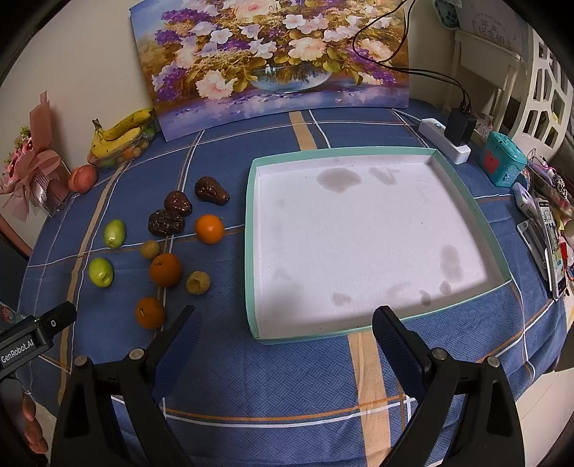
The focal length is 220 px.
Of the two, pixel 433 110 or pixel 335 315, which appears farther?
pixel 433 110

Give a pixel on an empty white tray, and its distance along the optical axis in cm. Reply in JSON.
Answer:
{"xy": [359, 244], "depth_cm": 23.1}

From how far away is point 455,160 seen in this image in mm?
293

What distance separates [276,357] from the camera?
0.182 metres

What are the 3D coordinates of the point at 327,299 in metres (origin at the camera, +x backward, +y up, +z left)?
(-0.205, -0.050, -0.040)

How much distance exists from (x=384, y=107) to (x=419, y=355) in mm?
540

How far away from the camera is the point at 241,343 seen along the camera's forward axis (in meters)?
0.192

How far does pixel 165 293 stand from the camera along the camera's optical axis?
0.228 metres

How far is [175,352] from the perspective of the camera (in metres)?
0.075

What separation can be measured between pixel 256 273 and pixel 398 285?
5.74 inches

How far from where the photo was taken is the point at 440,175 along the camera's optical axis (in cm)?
27.1

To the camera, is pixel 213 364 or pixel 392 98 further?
pixel 392 98

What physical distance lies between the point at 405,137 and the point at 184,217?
41.3cm

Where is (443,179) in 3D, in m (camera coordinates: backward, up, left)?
(-0.266, 0.104, -0.244)

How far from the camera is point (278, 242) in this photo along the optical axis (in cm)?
24.5

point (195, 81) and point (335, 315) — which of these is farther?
point (195, 81)

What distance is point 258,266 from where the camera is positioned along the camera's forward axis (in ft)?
0.751

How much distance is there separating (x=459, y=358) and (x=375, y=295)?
12.1 cm
